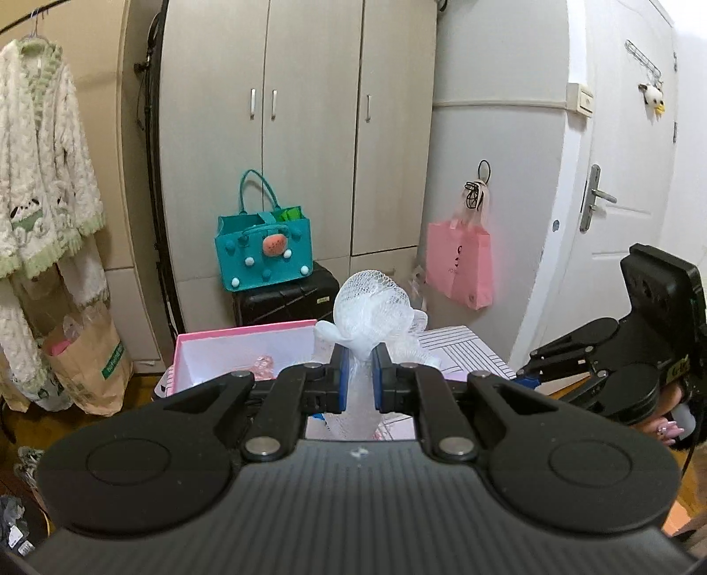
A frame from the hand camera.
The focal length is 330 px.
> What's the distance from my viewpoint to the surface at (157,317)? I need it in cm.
124.1cm.
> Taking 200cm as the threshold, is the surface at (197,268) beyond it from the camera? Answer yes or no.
No.
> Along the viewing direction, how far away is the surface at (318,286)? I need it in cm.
110.2cm.
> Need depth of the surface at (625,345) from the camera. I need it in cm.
18.8cm.
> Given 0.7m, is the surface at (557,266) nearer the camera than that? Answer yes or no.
No.
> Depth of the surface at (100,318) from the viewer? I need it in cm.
90.6cm.
